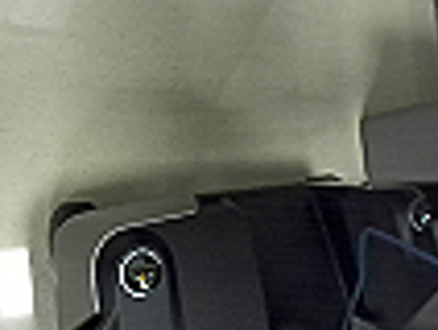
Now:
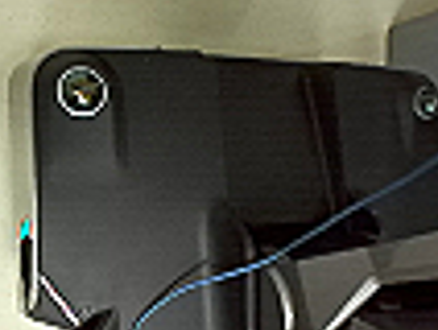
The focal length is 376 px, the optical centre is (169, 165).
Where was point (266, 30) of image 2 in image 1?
[259, 136]
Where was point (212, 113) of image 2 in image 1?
[250, 264]
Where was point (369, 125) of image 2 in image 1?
[376, 244]
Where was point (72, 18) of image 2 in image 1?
[89, 151]
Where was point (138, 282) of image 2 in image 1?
out of view
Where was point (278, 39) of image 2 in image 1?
[270, 142]
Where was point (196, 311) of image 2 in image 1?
out of view
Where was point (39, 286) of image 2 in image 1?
out of view
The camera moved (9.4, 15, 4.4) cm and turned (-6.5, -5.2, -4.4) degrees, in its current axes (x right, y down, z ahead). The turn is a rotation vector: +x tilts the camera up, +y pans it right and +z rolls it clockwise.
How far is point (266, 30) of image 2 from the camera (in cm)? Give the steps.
Same point in image 1: (259, 136)
Lens distortion: small
Corrected for the turn = (259, 136) rotated by (6.5, 5.2, 4.4) degrees = (301, 100)
Parallax in y = 100 − 30 = 70 px
Pixels from centre = 100 − 165 = -65 px
Depth = (focal length × move down − pixels from centre × move ahead) ÷ parallax = (376 × 15 − (-65) × 4.4) ÷ 70 = (5640 − (-286)) ÷ 70 = 5926 ÷ 70 = 84.7 cm
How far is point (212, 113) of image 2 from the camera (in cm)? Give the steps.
Same point in image 1: (250, 264)
Lens distortion: small
Corrected for the turn = (250, 264) rotated by (6.5, 5.2, 4.4) degrees = (278, 228)
Parallax in y = 228 − 113 = 115 px
Pixels from centre = 228 − 165 = 63 px
Depth = (focal length × move down − pixels from centre × move ahead) ÷ parallax = (376 × 15 − 63 × 4.4) ÷ 115 = (5640 − 277.2) ÷ 115 = 5362.8 ÷ 115 = 46.6 cm
